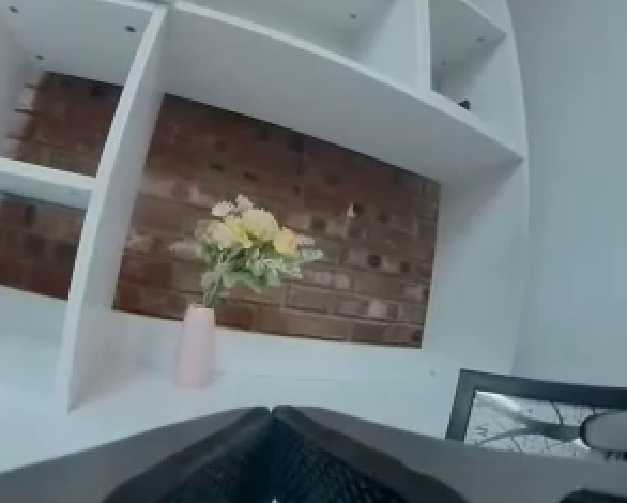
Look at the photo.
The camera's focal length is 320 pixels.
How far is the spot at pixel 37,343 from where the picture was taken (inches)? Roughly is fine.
I'd estimate 15 inches.
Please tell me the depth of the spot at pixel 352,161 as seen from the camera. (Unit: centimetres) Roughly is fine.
Its depth is about 79 centimetres.
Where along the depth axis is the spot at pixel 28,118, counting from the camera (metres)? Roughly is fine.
Roughly 0.46 metres from the viewpoint.
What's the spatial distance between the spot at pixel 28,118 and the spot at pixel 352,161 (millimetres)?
About 734 millimetres apart.
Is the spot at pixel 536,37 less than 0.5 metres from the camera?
no
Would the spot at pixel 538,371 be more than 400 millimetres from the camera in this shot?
yes
